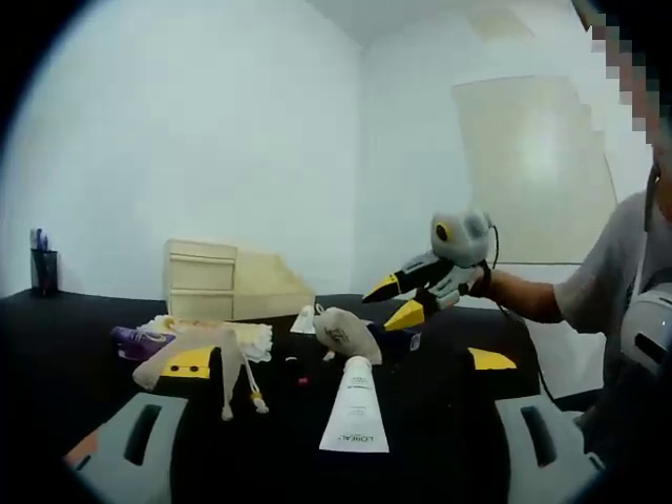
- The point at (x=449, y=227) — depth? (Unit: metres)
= 0.250
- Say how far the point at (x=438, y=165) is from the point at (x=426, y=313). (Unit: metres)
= 0.698
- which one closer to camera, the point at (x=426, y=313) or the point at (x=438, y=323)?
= point at (x=426, y=313)
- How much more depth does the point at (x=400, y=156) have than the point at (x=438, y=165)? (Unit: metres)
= 0.116
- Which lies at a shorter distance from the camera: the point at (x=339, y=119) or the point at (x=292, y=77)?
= point at (x=292, y=77)
